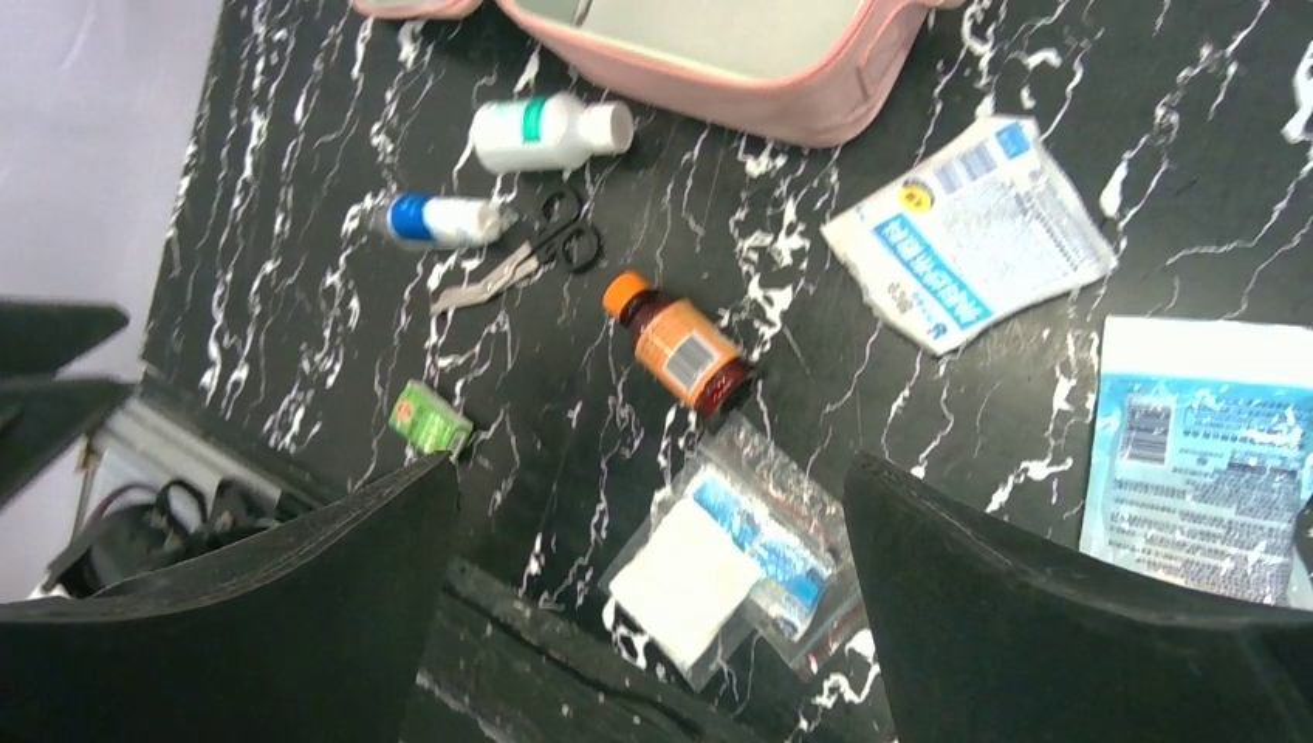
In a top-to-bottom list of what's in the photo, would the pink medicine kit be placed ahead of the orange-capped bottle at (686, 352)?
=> yes
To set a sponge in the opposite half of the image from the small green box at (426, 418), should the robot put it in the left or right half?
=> right
